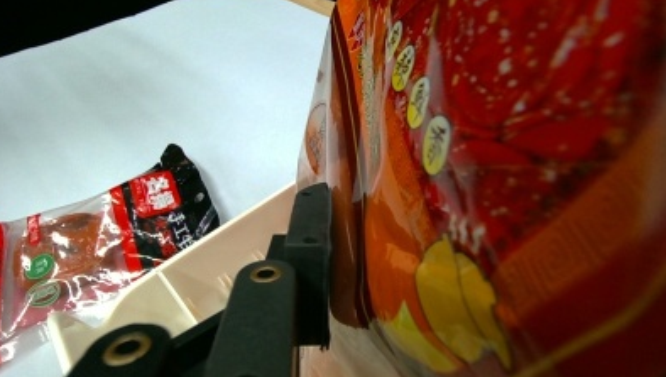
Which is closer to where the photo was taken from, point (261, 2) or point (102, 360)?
point (102, 360)
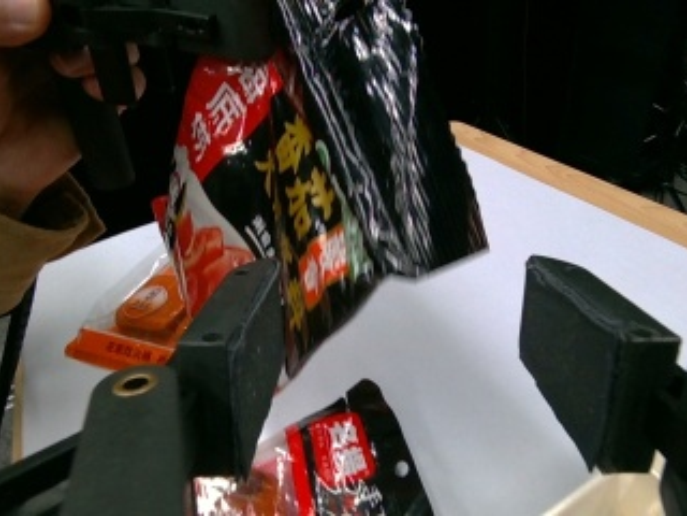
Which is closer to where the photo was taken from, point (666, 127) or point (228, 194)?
point (228, 194)
